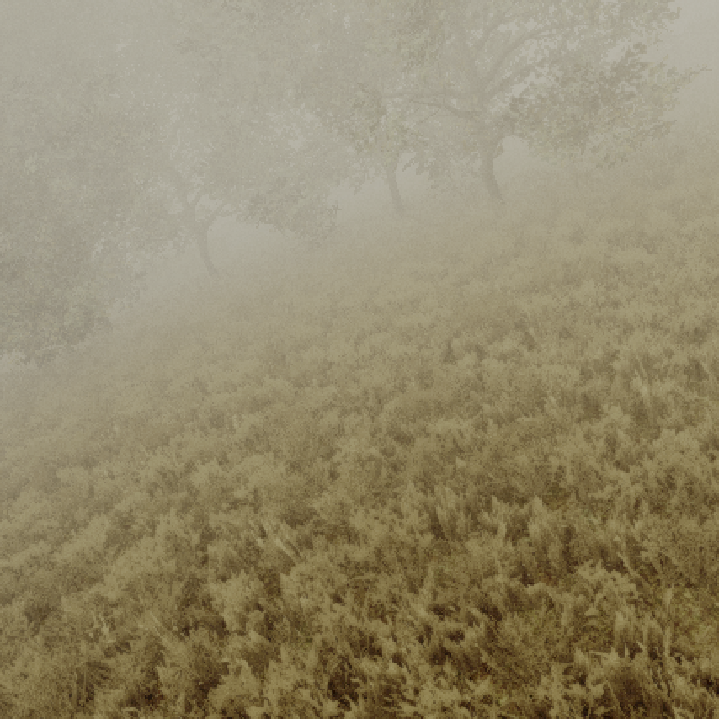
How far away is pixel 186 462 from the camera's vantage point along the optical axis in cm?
751

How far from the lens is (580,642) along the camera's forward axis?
11.5 feet

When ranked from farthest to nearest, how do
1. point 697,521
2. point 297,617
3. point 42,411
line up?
point 42,411
point 297,617
point 697,521

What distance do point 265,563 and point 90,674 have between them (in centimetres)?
170

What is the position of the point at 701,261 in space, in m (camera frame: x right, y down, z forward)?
(4.68, -1.36, 7.35)

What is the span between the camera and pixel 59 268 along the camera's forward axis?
668 inches

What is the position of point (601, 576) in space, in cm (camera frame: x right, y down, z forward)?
(158, 140, 363)

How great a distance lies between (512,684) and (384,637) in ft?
2.97

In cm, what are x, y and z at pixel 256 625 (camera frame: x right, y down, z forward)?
(-85, 217, 457)

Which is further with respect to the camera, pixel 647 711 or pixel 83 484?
pixel 83 484

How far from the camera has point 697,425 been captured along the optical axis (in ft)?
16.4

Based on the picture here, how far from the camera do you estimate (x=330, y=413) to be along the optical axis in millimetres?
7177

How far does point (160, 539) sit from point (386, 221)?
17584mm

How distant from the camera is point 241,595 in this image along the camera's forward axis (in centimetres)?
489

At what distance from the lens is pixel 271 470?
21.2ft

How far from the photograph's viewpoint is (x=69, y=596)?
18.9 feet

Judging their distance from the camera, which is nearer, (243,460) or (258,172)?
(243,460)

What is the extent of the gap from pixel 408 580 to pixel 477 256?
787 centimetres

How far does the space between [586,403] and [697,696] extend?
136 inches

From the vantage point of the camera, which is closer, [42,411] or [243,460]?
[243,460]

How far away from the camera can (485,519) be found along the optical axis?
15.5 ft

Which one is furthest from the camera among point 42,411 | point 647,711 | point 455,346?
point 42,411

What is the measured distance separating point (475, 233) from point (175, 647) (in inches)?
465
